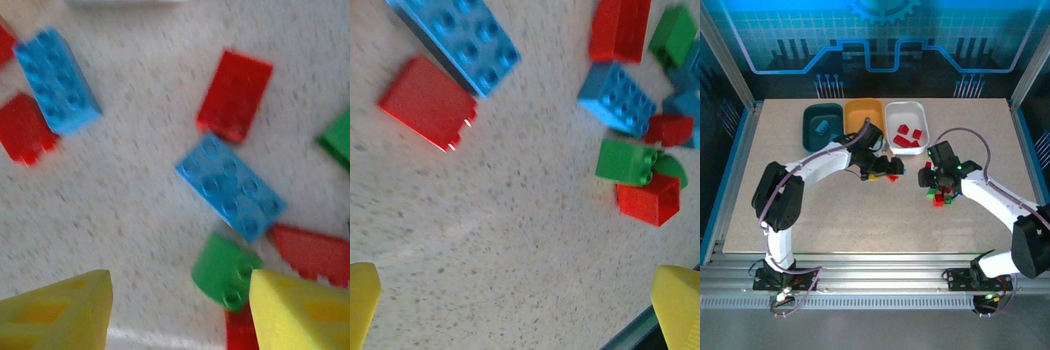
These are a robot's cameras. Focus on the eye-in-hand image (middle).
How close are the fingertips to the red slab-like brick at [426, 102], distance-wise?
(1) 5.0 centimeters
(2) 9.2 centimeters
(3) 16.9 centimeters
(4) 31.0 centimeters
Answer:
2
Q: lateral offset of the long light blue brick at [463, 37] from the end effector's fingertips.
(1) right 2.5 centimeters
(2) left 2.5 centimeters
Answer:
2
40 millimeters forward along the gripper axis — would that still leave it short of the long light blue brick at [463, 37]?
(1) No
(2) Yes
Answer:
2
